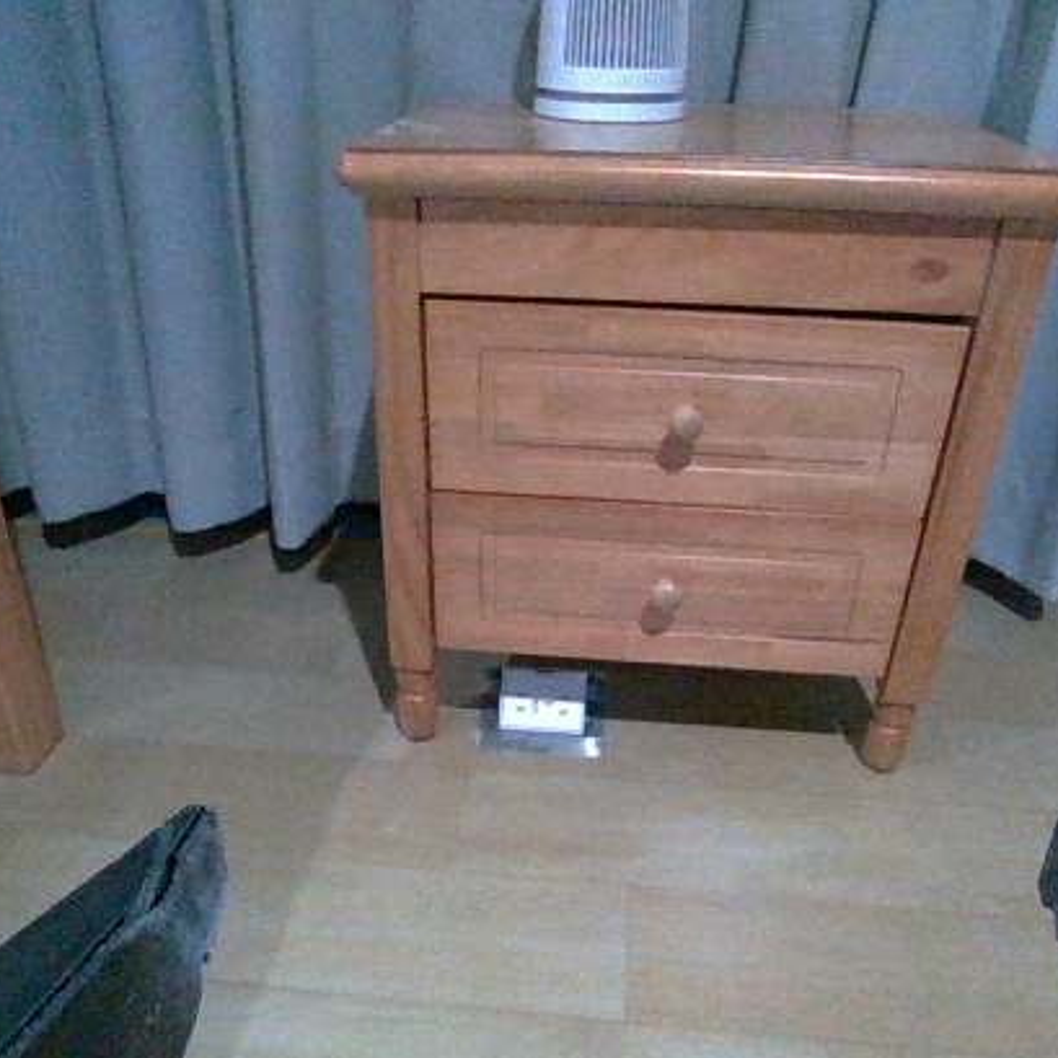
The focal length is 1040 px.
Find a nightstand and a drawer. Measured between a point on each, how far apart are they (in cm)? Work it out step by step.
Nightstand: at (702, 355), depth: about 69.9 cm
Drawer: at (604, 402), depth: about 71.9 cm
Difference in the image plane: about 7.1 cm
Depth difference = 71.9 - 69.9 = 2.0 cm
Straight-line distance = sqrt(difference in the image plane^2 + depth difference^2) = sqrt(7.1^2 + 2.0^2) = 7.4 cm
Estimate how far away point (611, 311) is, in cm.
68.9
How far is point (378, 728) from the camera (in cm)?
95.4
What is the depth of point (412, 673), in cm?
86.4
